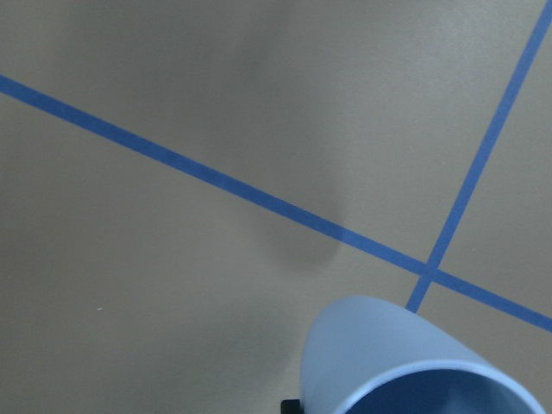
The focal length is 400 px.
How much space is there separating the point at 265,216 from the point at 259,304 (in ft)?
0.202

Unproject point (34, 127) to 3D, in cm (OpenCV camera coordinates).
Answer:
(-15.3, -5.2, 25.3)

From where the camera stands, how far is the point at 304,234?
27.6 centimetres

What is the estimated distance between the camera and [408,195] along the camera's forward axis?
0.280 m

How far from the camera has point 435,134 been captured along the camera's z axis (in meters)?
0.277

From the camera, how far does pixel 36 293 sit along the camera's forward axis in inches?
10.39

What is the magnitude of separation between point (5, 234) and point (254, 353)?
0.599ft

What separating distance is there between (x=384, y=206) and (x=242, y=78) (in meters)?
0.129

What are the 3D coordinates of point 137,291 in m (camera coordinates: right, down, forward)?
(-0.093, 0.056, 0.270)

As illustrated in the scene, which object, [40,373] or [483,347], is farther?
[483,347]

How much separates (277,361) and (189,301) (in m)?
0.076

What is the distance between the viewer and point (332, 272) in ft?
0.920

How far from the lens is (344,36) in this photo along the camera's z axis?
0.870ft

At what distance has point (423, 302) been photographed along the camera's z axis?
0.289m

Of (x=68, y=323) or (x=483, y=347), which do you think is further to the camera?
(x=483, y=347)

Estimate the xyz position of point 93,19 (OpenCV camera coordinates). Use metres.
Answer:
(-0.114, -0.119, 0.250)

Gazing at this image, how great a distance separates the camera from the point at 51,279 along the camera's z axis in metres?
0.264

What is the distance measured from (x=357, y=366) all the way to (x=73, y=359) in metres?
0.208

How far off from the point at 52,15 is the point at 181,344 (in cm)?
22.7

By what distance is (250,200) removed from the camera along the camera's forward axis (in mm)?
270

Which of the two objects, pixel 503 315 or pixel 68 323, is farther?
pixel 503 315
